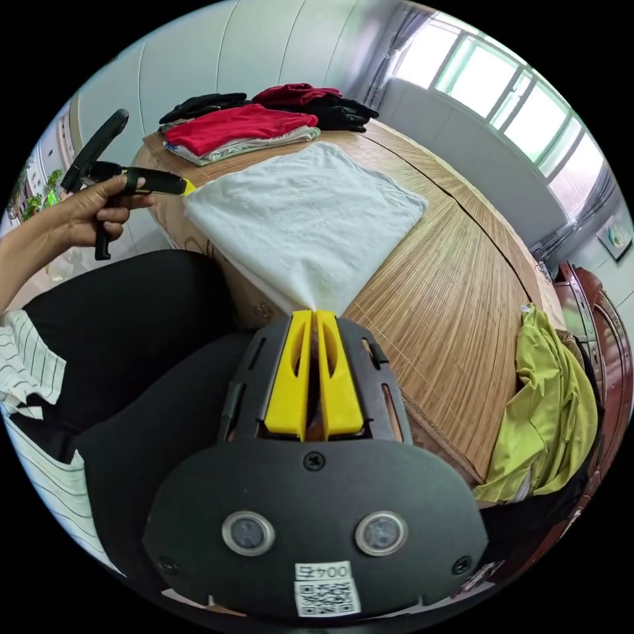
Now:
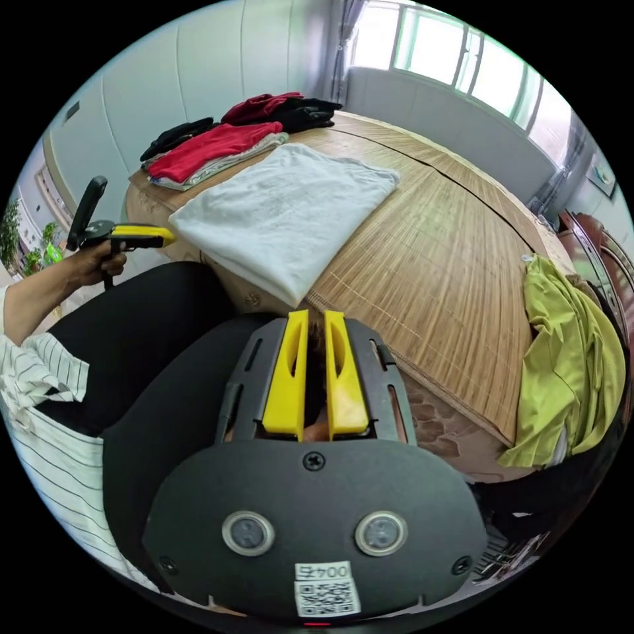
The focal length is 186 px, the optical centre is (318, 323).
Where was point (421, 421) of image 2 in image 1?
hidden
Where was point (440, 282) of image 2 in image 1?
[451, 326]
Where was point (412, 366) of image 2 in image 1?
[417, 409]
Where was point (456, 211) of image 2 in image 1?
[470, 250]
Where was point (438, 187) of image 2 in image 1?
[458, 221]
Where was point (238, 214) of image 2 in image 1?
[261, 209]
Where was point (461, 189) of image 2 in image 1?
[476, 227]
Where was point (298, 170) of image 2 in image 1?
[331, 174]
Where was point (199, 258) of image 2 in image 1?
[206, 250]
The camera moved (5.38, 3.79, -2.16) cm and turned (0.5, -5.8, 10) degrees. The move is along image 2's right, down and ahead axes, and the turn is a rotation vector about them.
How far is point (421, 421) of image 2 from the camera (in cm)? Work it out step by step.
Same point in image 1: hidden, so can't triangulate
Estimated depth ≈ 26.5 cm
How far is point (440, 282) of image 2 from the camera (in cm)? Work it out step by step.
Same point in image 1: (451, 326)
Lens distortion: too large to triangulate
Estimated depth ≈ 29.8 cm
